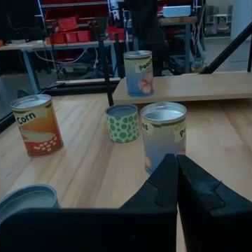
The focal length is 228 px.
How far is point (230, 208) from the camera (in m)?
0.059
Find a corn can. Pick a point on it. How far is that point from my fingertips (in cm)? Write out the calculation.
Where the fingertips would meet: pixel (180, 167), depth ≈ 11.0 cm
Corn can: pixel (36, 125), depth ≈ 40.1 cm
Ahead = object depth - fingertip depth = 40.1 - 11.0 = 29.1 cm
Right of the fingertips ≈ -22.8 cm
Down from the fingertips ≈ -2.4 cm
Straight-line distance = √(ahead² + right² + down²) = √(29.1² + (-22.8)² + (-2.4)²) = 37.0 cm
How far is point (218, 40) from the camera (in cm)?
508.3
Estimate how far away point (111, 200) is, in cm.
31.7
